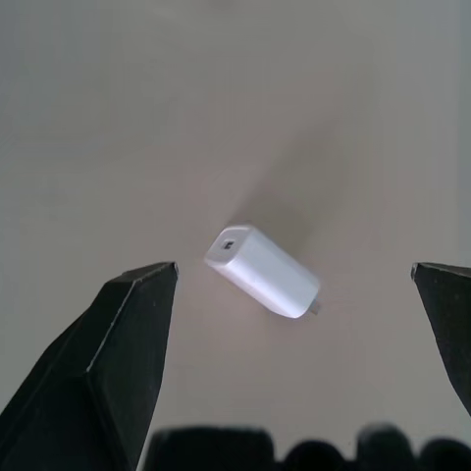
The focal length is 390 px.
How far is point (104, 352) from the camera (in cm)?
6.2
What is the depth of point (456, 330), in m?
0.08
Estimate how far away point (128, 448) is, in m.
0.07
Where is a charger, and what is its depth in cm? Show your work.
Position in the image: (262, 272)
Edge pixels: (217, 236), (313, 306)
Size in pixels = sqrt((313 - 217)^2 + (306 - 236)^2) = 119 px
True size: about 7.0 cm
Distance = focal length * true size / size in pixels = 390 * 7.0 / 119 = 22.9 cm
